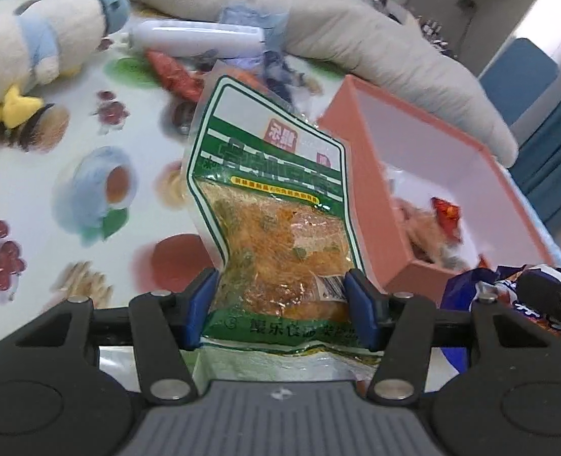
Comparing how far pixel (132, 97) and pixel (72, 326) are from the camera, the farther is pixel (132, 97).
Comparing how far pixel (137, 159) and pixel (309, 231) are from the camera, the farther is pixel (137, 159).
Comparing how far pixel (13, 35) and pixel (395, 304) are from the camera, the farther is pixel (13, 35).
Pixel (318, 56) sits 775 mm from the camera.
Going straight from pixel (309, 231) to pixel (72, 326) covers 119 mm.
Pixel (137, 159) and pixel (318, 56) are 545 mm apart.
